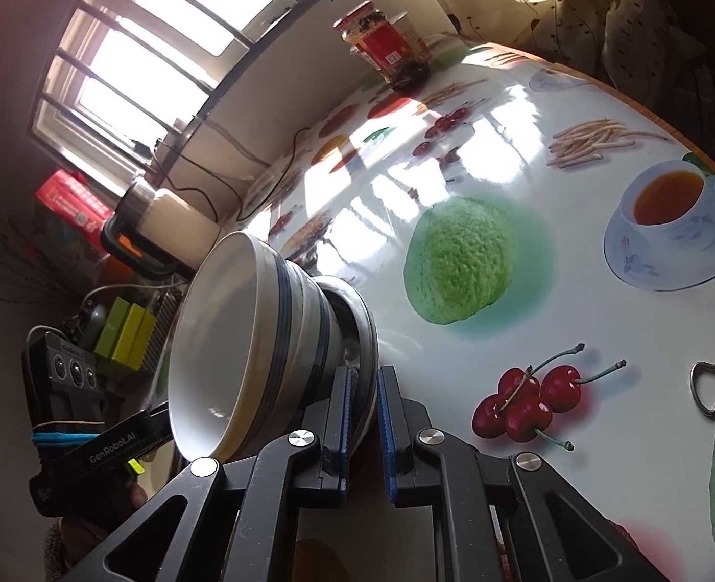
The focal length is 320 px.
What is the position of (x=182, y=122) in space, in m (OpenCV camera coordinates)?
(-0.417, -0.402, 0.586)

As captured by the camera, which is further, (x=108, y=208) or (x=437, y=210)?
(x=108, y=208)

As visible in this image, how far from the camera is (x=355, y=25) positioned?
0.933 feet

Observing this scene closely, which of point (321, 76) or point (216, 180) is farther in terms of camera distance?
point (216, 180)

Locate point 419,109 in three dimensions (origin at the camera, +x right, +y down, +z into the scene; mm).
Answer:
(68, -200, 301)

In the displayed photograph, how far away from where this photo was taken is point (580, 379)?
95 mm

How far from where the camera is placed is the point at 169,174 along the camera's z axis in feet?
2.153

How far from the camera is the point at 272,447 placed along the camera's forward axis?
0.245 feet

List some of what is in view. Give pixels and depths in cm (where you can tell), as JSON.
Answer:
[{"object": "binder clip", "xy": [695, 374]}, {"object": "bowls", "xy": [227, 336], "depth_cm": 17.3}]

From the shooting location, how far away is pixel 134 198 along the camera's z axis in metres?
0.474

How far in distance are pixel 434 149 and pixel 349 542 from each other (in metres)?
0.282

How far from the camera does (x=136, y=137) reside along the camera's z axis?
60.1 centimetres

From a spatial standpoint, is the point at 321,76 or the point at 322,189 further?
the point at 321,76

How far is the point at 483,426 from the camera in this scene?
0.376 feet

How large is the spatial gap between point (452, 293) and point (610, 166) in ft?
0.388

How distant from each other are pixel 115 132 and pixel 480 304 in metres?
0.922

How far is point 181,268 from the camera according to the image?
554mm

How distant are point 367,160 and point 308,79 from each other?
38.3 centimetres
